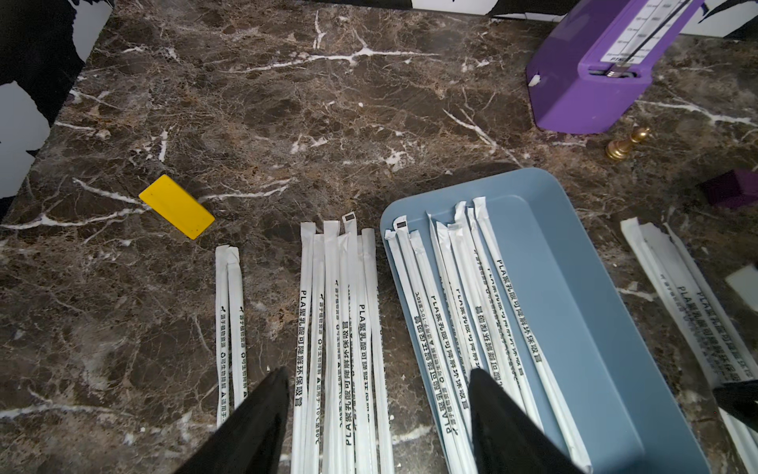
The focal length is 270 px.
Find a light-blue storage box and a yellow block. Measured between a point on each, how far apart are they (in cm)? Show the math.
Light-blue storage box: at (574, 307), depth ≈ 26.1 cm
Yellow block: at (175, 205), depth ≈ 25.6 cm
Gap in the image plane ≈ 40.0 cm
Depth gap = 26.1 - 25.6 = 0.5 cm
Distance = √(gap in the image plane² + depth gap²) = √(40.0² + 0.5²) = 40.0 cm
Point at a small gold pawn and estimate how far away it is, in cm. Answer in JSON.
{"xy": [623, 144], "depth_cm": 31.2}
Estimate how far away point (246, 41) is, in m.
0.360
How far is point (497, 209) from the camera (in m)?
0.293
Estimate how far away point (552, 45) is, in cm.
31.9
